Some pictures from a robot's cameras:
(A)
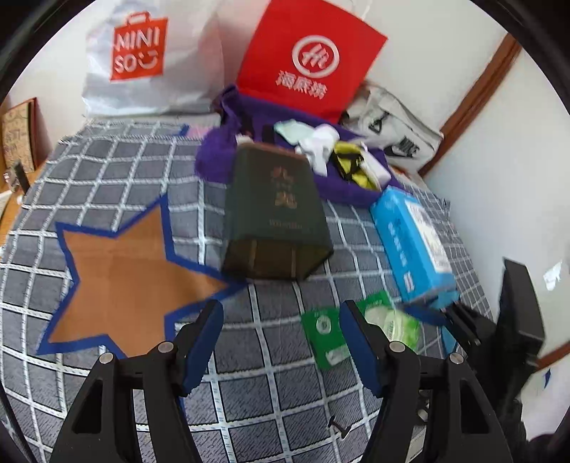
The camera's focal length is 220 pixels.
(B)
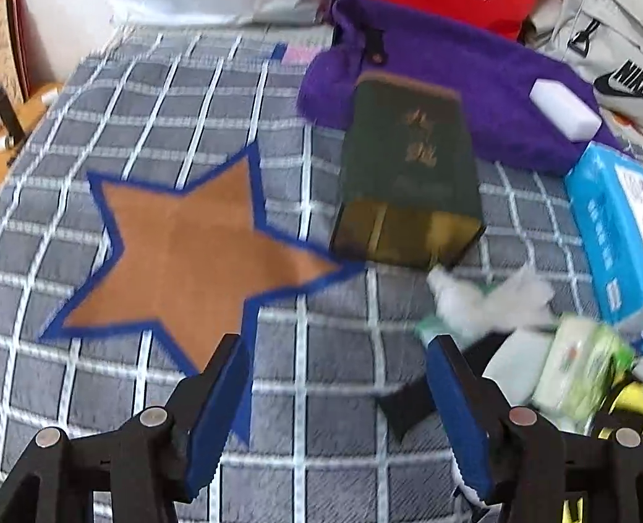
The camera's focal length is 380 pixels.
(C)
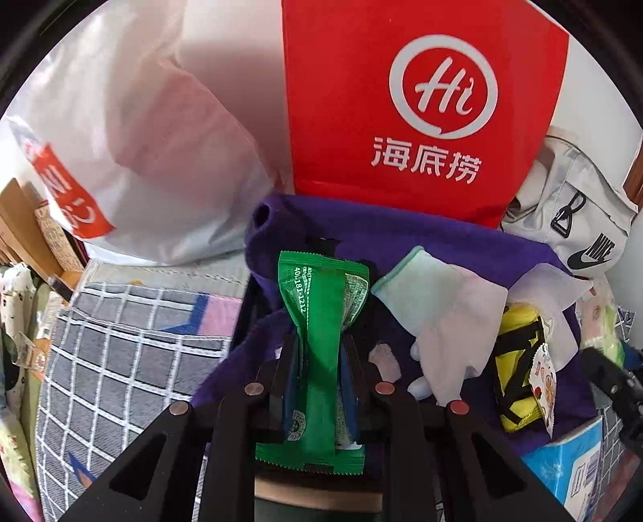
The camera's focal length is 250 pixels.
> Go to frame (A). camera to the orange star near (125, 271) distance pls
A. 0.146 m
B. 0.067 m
A
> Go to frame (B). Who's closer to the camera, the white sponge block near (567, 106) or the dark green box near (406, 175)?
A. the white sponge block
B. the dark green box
B
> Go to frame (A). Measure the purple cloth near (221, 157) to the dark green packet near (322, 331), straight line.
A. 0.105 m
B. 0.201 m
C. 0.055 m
B
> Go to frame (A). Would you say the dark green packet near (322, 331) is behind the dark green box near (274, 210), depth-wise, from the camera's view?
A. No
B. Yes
B
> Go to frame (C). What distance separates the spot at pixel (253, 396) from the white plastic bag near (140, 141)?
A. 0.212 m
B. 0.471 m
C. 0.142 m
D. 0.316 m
C
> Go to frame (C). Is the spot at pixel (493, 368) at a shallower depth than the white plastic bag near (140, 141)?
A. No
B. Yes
A
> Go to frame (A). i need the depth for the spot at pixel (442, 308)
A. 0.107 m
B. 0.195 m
B
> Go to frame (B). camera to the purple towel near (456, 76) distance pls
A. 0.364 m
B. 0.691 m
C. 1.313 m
A
